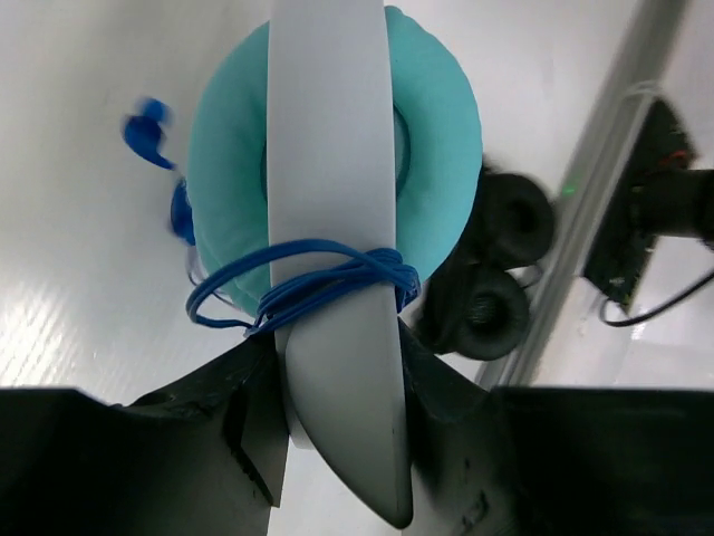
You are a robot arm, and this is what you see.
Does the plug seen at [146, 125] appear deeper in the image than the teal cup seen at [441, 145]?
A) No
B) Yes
B)

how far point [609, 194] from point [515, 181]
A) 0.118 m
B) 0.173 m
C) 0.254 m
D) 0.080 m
B)

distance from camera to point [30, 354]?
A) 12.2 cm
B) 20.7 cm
B)

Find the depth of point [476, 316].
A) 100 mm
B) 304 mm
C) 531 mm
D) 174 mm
B)

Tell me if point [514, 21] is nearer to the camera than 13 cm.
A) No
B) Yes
A)

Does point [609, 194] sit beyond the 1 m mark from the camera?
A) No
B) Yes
A)

